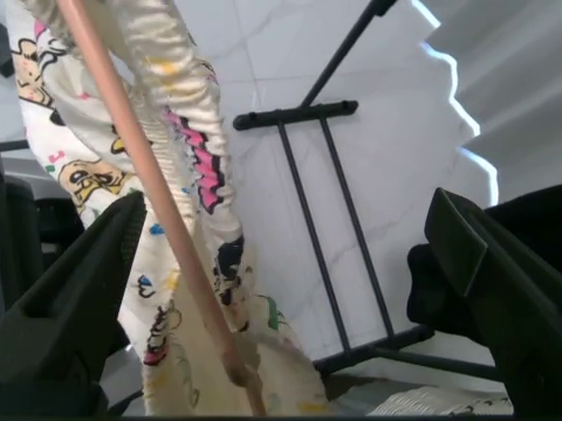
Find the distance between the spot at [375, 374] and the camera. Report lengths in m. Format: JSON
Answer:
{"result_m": 0.97}
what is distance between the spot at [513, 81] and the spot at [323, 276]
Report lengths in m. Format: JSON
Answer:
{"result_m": 0.85}
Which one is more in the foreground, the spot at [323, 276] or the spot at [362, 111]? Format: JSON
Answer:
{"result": "spot at [323, 276]"}
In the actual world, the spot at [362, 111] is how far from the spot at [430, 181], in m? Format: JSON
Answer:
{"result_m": 0.32}
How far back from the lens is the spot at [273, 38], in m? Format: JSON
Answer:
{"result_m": 1.23}
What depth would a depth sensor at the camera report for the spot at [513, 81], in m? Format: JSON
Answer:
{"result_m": 1.21}
